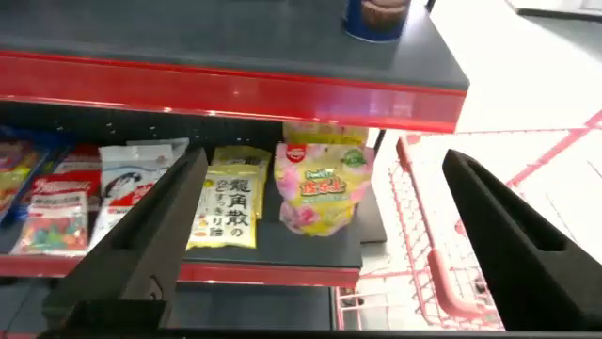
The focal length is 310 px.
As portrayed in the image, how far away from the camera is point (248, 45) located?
29.7 cm

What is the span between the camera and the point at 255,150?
0.742 m

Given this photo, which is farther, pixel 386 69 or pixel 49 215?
pixel 49 215

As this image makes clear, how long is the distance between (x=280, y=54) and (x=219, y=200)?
0.412 meters

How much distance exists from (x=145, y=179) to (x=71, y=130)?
261mm

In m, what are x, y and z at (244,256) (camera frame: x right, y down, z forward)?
(-0.105, 0.168, 0.585)

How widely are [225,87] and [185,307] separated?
2.520 ft

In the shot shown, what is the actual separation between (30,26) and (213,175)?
42.1 centimetres

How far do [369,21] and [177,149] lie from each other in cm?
53.3

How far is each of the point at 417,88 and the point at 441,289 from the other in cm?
24.4

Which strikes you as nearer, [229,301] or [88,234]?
[88,234]

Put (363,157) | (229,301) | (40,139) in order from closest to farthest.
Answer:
(363,157) < (40,139) < (229,301)

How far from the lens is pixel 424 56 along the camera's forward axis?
0.316 m

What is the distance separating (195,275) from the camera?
22.95 inches

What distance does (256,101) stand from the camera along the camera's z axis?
30.1 cm

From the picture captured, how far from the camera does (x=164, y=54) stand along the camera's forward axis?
0.279m

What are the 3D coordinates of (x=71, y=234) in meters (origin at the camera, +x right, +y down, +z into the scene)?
(-0.430, 0.124, 0.573)

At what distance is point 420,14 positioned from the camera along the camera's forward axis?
379 millimetres

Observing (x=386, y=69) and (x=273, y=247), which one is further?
(x=273, y=247)

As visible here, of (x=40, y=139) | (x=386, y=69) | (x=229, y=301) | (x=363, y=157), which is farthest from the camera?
(x=229, y=301)

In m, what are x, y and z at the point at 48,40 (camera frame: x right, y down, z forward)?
(-0.224, -0.114, 0.271)

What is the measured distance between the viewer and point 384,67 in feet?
0.977

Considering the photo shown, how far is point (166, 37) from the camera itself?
29.3 cm
